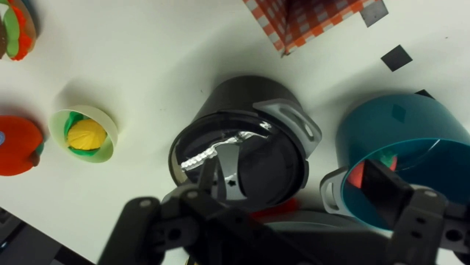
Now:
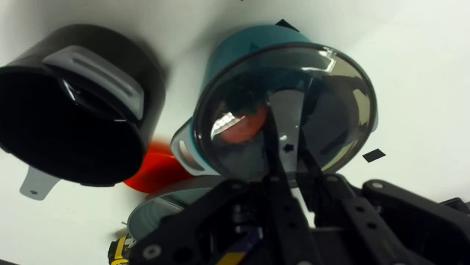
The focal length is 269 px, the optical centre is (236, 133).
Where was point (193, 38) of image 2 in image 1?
[337, 95]
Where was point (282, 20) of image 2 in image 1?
[423, 90]
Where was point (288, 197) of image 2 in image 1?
on the gripper
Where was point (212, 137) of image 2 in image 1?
hidden
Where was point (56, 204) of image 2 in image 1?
hidden
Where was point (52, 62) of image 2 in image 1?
[262, 109]
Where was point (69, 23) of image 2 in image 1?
[239, 72]
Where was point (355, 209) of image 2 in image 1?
on the gripper
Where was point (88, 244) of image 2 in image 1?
hidden
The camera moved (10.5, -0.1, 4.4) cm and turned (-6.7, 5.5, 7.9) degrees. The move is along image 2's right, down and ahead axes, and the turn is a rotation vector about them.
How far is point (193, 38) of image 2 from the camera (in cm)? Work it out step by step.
Match in image 1: (337, 95)
Lens distortion: small
Without the rotation = (337, 95) rotated by (6.7, -5.5, -7.9) degrees = (303, 52)
Disparity in x = 303 − 193 = 110 px
Pixels from centre = 303 − 236 = 67 px
Depth = (focal length × move right − pixels from centre × move ahead) ÷ disparity = (269 × 10.5 − 67 × 4.4) ÷ 110 = (2824.5 − 294.8) ÷ 110 = 2529.7 ÷ 110 = 23.0 cm
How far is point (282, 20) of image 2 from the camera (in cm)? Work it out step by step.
Match in image 1: (423, 90)
Lens distortion: small
Without the rotation = (423, 90) rotated by (6.7, -5.5, -7.9) degrees = (383, 37)
Disparity in x = 383 − 282 = 101 px
Pixels from centre = 383 − 236 = 147 px
Depth = (focal length × move right − pixels from centre × move ahead) ÷ disparity = (269 × 10.5 − 147 × 4.4) ÷ 101 = (2824.5 − 646.8) ÷ 101 = 2177.7 ÷ 101 = 21.6 cm
